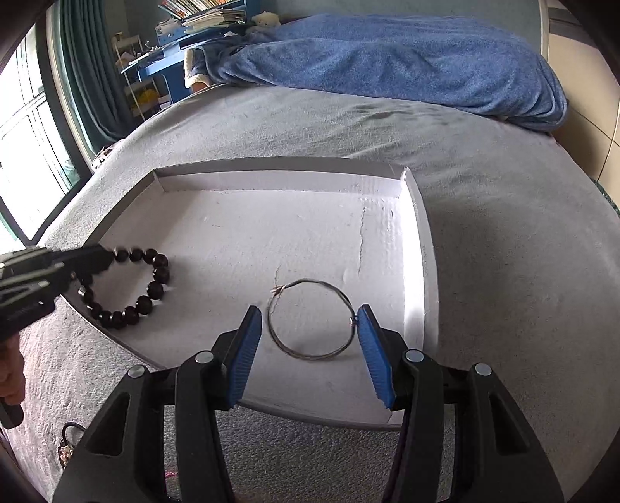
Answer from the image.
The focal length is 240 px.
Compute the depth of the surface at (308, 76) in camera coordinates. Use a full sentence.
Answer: Measured from the camera, the surface at (308, 76) is 0.608 m away.
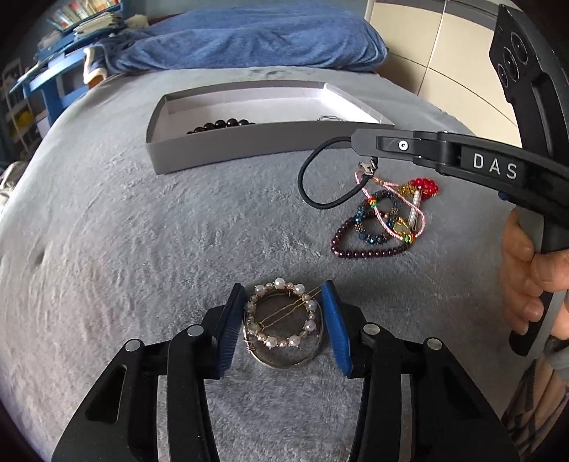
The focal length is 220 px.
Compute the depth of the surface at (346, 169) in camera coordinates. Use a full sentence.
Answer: Measured from the camera, the surface at (346, 169) is 0.213 m away.
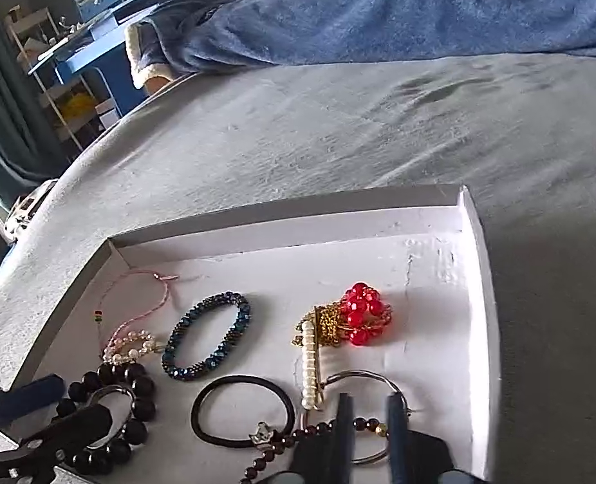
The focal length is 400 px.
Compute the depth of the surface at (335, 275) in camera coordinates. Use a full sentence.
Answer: Measured from the camera, the surface at (335, 275) is 0.239 m away.
